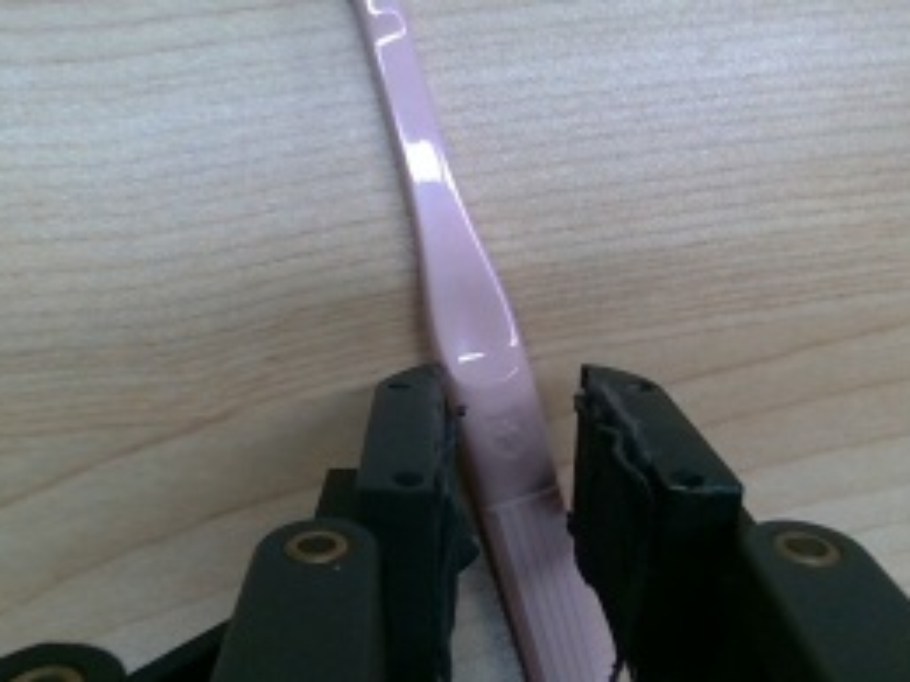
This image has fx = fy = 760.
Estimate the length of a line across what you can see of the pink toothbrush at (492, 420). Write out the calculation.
Physical size ≈ 1.0 cm
Opposite edges: (462, 429), (540, 407)
Size in the image = sqrt((540 - 462)^2 + (429 - 407)^2) = 81 px
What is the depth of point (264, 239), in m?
0.106
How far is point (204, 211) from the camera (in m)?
0.104
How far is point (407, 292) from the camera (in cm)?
10.9
